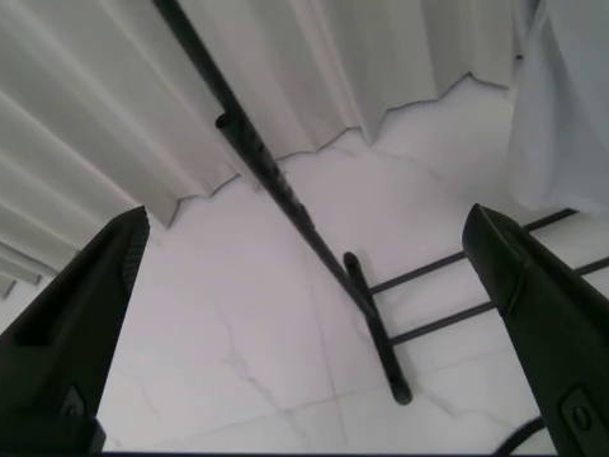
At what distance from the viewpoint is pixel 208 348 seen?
1.208 meters

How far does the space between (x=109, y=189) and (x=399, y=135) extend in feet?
3.209

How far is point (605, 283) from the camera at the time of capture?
3.116 ft

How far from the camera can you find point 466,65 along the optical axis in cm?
132.7

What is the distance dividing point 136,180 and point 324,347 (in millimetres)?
831

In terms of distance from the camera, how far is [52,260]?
1538 mm

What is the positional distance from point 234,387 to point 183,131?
2.552ft

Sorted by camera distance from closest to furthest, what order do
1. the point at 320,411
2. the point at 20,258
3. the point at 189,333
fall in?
the point at 320,411, the point at 189,333, the point at 20,258

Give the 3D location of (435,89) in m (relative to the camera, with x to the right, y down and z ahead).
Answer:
(0.407, -0.435, 1.328)

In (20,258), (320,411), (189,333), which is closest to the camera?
(320,411)

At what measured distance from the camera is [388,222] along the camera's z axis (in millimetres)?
1211

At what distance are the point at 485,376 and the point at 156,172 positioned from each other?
3.754ft

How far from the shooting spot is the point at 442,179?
4.016 ft

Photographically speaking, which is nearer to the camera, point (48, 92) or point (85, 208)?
point (48, 92)

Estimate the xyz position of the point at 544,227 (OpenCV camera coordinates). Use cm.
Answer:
(58.3, -0.1, 105.2)

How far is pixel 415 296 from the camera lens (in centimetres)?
107.8

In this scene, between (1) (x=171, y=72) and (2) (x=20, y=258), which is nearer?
(1) (x=171, y=72)

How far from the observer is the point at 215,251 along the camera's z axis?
4.546 feet

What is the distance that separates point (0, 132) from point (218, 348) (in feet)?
2.852

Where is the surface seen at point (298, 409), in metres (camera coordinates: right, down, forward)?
(-0.017, 0.456, 1.036)

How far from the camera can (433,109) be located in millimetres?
1365

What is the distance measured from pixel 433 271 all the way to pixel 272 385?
517 mm

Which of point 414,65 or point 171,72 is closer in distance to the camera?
point 171,72
